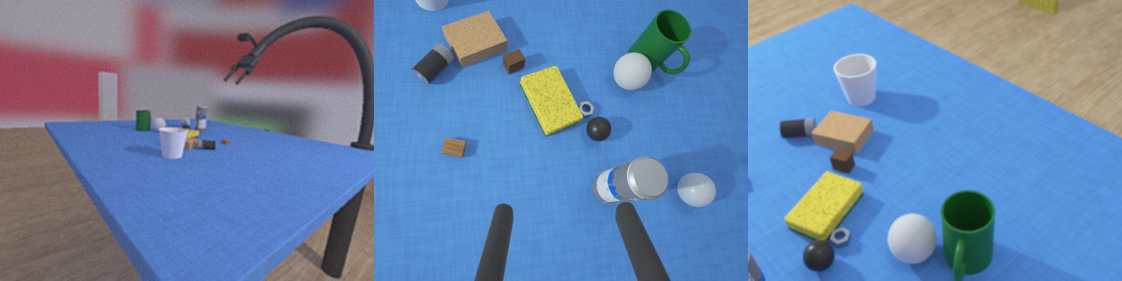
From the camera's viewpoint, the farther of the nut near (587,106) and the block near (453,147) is the nut.
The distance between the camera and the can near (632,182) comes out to 307 mm.
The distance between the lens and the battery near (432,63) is 391 mm.
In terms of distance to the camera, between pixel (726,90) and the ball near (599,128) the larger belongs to pixel (726,90).
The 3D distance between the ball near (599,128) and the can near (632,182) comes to 133 mm.
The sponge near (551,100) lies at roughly 428 mm from the camera.
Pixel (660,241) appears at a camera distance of 434 mm.
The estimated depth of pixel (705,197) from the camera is 417 mm.
